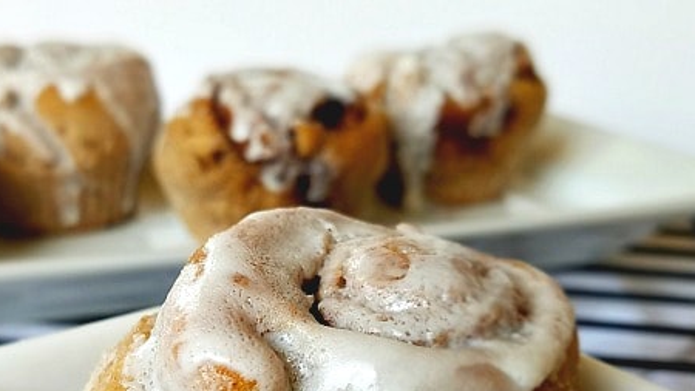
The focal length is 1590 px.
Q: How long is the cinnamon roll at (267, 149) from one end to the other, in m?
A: roughly 0.062 m
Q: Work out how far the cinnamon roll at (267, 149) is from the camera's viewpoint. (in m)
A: roughly 0.415 m
